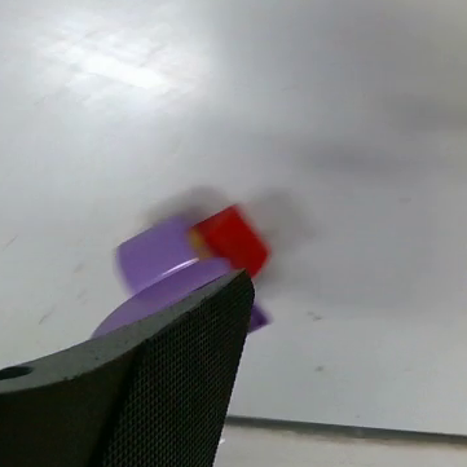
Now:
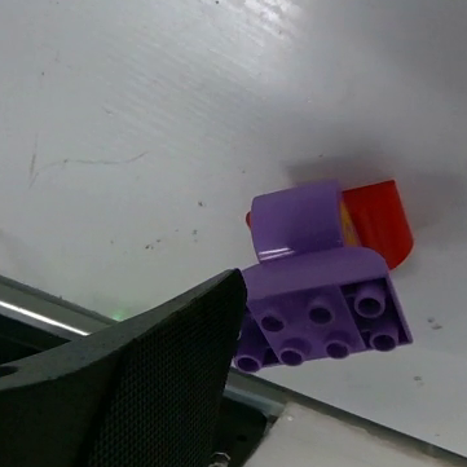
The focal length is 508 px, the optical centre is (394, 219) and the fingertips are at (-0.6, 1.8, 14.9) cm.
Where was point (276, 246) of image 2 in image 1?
[143, 278]
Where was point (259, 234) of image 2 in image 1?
[130, 273]
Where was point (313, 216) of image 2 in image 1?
[173, 246]
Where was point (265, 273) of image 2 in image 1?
[139, 302]
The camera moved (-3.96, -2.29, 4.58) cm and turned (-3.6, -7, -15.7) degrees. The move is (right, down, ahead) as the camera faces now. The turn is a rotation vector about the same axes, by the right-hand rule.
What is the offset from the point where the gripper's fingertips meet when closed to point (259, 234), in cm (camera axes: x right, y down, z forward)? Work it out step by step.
Match in image 1: (130, 273)
Lens distortion: small
Corrected for the turn = (130, 273) rotated by (3.6, 7, 15.7) degrees = (204, 178)
Disparity in y = 178 - 234 = -56 px
Pixels from centre = 178 - 219 = -41 px
Depth = (focal length × move down - pixels from centre × move ahead) / disparity = (508 × (-2.29) - (-41) × 4.58) / (-56) = (-1163.32 - (-187.78)) / (-56) = -975.54 / (-56) = 17.4 cm
Right of the camera = (x - centre x) × depth / focal length = (259 - 394) × 17.4 / 508 = -4.6 cm
Down from the camera = (y - centre y) × depth / focal length = (234 - 219) × 17.4 / 508 = 0.5 cm
Offset = (right, down, depth) - fingertips = (-4.6, 0.5, 17.4) - (-0.6, 1.8, 14.9) = (-4.0, -1.3, 2.5) cm
Between the fingers? no
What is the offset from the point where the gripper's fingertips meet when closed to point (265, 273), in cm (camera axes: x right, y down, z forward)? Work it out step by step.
Match in image 1: (139, 302)
Lens distortion: small
Corrected for the turn = (139, 302) rotated by (3.6, 7, 15.7) degrees = (205, 207)
Disparity in y = 207 - 273 = -66 px
Pixels from centre = 207 - 219 = -12 px
Depth = (focal length × move down - pixels from centre × move ahead) / disparity = (508 × (-2.29) - (-12) × 4.58) / (-66) = (-1163.32 - (-54.96)) / (-66) = -1108.36 / (-66) = 16.8 cm
Right of the camera = (x - centre x) × depth / focal length = (265 - 394) × 16.8 / 508 = -4.3 cm
Down from the camera = (y - centre y) × depth / focal length = (273 - 219) × 16.8 / 508 = 1.8 cm
Offset = (right, down, depth) - fingertips = (-4.3, 1.8, 16.8) - (-0.6, 1.8, 14.9) = (-3.7, 0.0, 1.9) cm
Between the fingers? maybe
